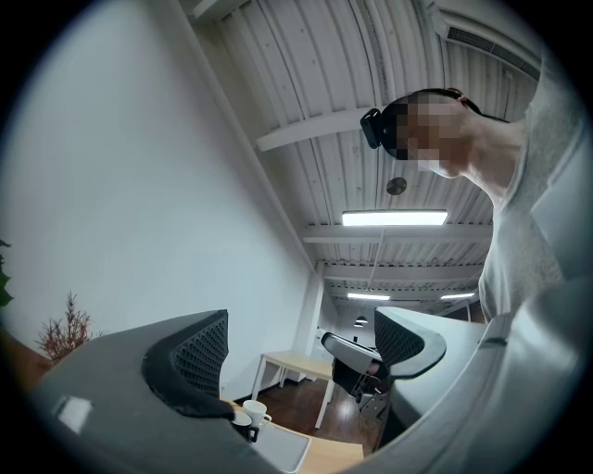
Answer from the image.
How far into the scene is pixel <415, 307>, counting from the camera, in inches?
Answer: Its depth is about 141.9 inches.
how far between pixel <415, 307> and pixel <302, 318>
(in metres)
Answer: 4.101 metres
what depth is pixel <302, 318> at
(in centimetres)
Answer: About 260.4 centimetres from the camera.
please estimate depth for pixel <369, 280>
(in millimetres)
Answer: Roughly 2901 millimetres.
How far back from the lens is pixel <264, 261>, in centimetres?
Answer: Around 171.4 centimetres.
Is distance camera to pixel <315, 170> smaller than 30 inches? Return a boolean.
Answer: False
